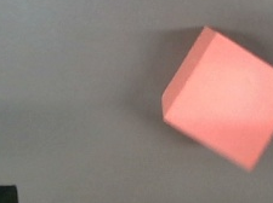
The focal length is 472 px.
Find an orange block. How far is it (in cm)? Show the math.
Position in the image: (231, 98)
Endpoints: (200, 143), (255, 55)
Size in pixels = √((255 - 200)² + (143 - 55)²) = 104 px
Real size ≈ 6.3 cm
Distance from the camera = focal length × real size / size in pixels = 472 × 6.3 / 104 = 28.6 cm
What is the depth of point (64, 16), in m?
0.327
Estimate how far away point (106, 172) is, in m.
0.342
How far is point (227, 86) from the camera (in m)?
0.281
